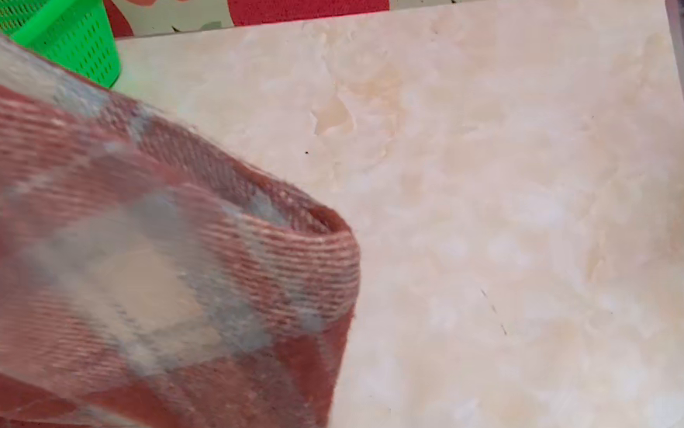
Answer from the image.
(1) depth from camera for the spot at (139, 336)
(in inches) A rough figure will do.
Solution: Roughly 5 in from the viewpoint.
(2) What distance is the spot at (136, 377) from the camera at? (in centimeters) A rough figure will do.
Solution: 14 cm.
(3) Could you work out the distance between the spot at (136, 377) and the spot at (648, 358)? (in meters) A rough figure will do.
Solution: About 0.22 m apart.
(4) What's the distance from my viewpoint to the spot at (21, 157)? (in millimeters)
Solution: Maybe 109 mm.
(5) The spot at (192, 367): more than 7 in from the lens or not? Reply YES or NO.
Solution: NO
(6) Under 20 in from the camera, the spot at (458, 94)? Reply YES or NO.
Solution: YES
